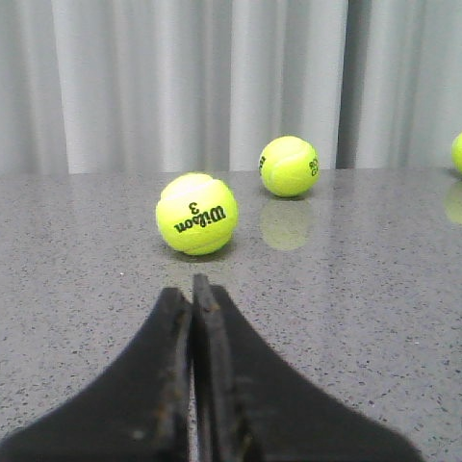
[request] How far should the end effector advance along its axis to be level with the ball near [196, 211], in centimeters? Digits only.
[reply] 23.8
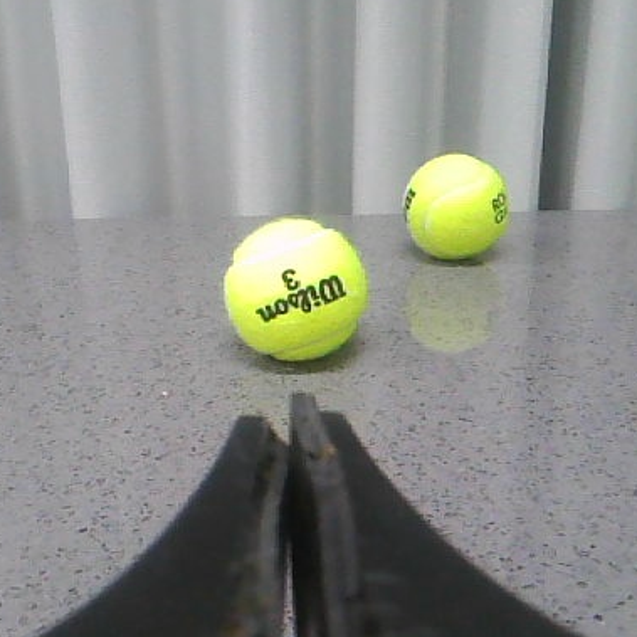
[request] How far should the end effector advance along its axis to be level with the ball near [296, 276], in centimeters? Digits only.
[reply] 24.0
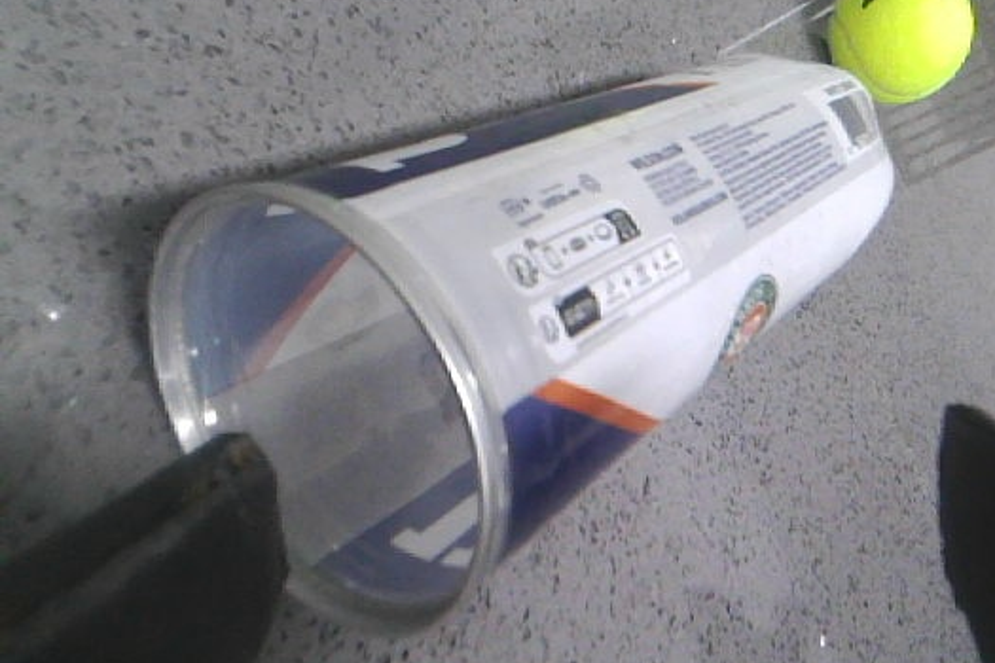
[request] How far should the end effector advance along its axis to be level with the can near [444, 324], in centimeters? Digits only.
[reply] 1.6
